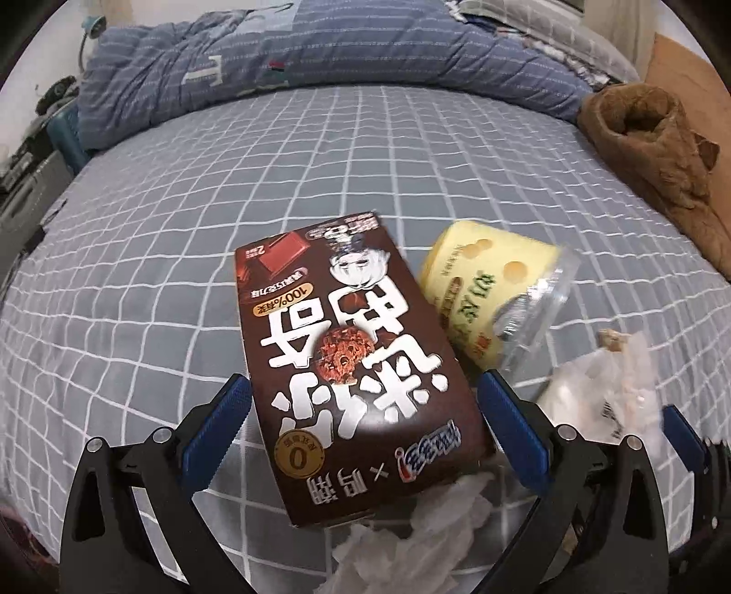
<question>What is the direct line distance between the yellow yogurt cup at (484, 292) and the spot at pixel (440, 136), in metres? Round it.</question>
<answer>0.34 m</answer>
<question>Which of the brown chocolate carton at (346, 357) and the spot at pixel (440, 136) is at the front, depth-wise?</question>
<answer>the brown chocolate carton at (346, 357)</answer>
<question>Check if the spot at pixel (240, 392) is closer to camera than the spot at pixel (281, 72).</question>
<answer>yes</answer>
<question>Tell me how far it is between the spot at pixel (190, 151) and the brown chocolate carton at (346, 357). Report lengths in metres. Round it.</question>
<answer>0.47 m</answer>
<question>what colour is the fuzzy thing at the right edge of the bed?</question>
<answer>the fuzzy thing is brown.</answer>
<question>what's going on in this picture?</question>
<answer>a gripper with black and blue fingers is reaching over a bed with a checked sheet, where a box with chinese writing, a cup and some crumpled white stuff are lying.</answer>
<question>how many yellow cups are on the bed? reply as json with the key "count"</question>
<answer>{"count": 1}</answer>
